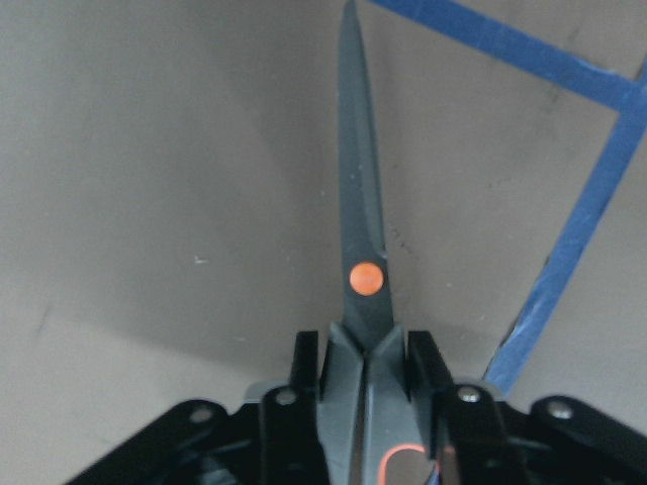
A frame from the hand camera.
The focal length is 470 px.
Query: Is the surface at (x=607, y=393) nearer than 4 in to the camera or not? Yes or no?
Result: No
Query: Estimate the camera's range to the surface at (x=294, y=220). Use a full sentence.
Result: The estimated depth of the surface at (x=294, y=220) from the camera is 6.3 in.
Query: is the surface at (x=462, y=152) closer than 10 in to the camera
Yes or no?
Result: Yes
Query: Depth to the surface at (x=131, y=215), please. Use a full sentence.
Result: In camera coordinates, the surface at (x=131, y=215) has a depth of 6.4 in.
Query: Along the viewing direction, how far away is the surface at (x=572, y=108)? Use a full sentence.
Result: From the lens, the surface at (x=572, y=108) is about 6.1 in away.
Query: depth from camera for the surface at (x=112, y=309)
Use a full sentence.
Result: The estimated depth of the surface at (x=112, y=309) from the camera is 6.5 in.
